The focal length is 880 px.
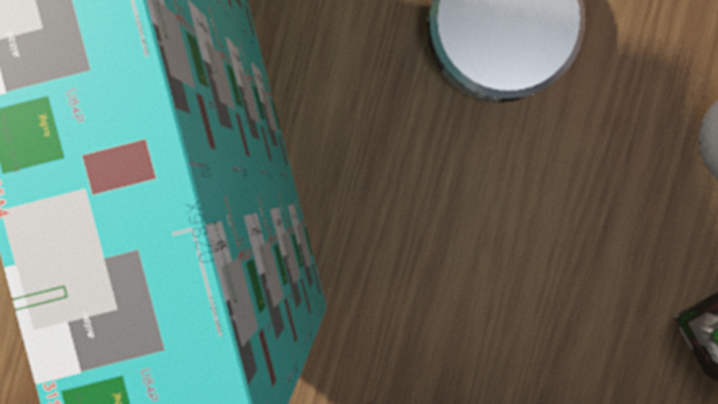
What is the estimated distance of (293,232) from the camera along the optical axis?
441 millimetres

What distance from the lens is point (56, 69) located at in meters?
0.231

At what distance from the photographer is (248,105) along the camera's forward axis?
0.392 metres

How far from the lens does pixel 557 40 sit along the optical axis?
47.9 cm

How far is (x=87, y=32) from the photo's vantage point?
230 millimetres
